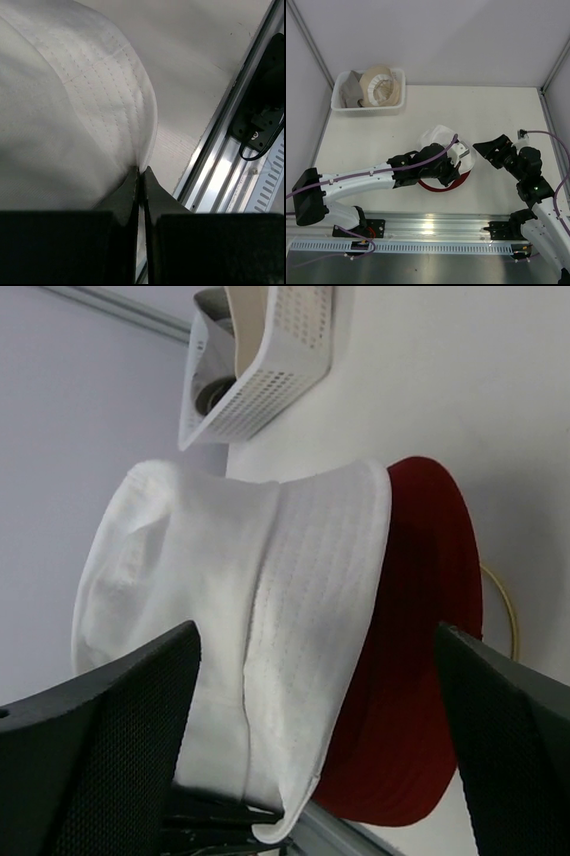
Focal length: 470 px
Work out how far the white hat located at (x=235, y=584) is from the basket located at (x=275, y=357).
~0.406 m
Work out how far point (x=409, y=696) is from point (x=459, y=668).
~0.102 m
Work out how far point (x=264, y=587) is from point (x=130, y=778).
~0.100 m
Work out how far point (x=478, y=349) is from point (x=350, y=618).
~0.301 m
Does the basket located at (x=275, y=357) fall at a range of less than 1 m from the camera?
yes
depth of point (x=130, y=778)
~0.097 m
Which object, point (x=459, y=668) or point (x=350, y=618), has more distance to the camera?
point (x=350, y=618)
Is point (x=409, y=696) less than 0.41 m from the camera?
yes
